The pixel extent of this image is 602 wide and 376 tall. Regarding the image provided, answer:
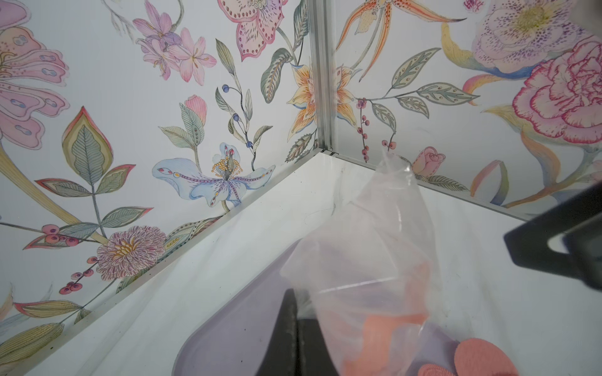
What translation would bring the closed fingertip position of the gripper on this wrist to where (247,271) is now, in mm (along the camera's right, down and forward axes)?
(-73, 68, 208)

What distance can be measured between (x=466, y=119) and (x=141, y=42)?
49.4cm

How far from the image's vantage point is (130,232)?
1.027ft

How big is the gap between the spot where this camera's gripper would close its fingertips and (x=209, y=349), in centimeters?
20.5

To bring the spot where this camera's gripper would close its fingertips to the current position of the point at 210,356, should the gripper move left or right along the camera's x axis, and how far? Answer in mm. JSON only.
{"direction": "left", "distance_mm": 94}

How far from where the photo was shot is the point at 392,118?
44.7cm

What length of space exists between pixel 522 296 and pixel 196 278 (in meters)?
0.402

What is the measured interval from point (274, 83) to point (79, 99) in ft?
0.949

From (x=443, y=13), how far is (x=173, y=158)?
0.459 metres

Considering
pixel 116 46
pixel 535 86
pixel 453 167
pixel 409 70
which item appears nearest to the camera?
pixel 116 46

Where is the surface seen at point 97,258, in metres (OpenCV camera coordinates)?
(-0.278, 0.098, 0.292)

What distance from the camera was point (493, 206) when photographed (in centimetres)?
38.3

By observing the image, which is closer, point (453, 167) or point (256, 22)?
point (256, 22)

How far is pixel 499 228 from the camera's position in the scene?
0.981ft

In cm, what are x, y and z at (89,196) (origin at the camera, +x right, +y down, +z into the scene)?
(-26.4, 1.6, 26.7)

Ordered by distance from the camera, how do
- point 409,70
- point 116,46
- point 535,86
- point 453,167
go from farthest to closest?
point 453,167 → point 409,70 → point 535,86 → point 116,46

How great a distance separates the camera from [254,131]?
0.422 metres

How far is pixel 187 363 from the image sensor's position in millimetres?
223

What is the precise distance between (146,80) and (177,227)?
0.217 m

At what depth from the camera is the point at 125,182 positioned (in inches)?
11.48

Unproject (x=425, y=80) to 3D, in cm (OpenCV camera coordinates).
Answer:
(22.5, -17.0, 37.3)

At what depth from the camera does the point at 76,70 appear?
230mm

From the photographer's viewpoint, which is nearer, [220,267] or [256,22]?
[220,267]

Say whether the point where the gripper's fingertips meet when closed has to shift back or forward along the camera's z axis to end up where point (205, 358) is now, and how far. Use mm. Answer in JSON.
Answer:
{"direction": "forward", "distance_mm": 129}

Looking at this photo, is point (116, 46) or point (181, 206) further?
point (181, 206)

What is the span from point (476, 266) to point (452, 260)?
25mm

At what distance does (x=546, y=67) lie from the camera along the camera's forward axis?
274 mm
